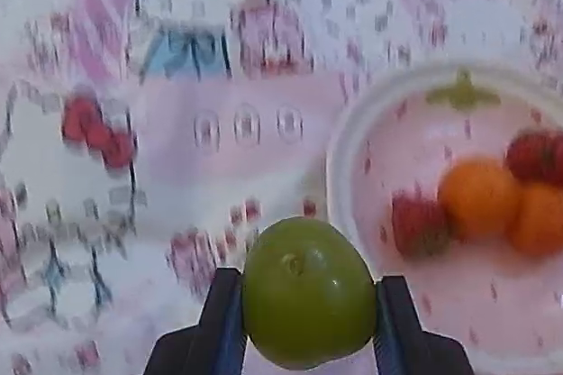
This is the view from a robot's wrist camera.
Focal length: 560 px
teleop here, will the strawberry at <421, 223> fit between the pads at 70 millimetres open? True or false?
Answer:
true
